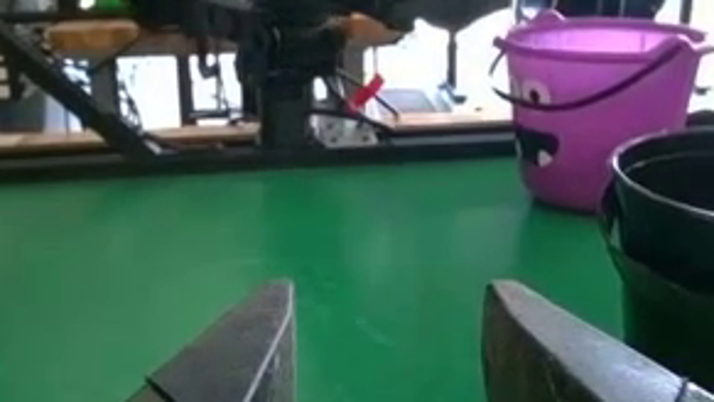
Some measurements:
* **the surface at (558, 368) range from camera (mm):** 81
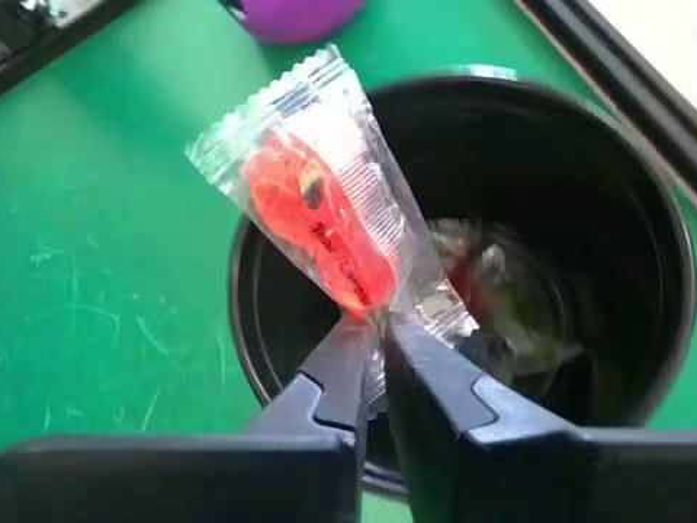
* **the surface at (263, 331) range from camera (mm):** 177
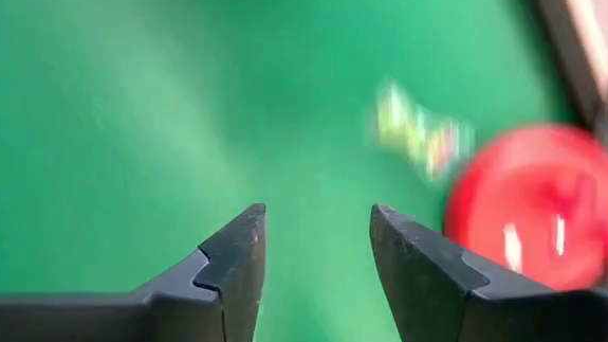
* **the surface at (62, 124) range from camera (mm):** 242
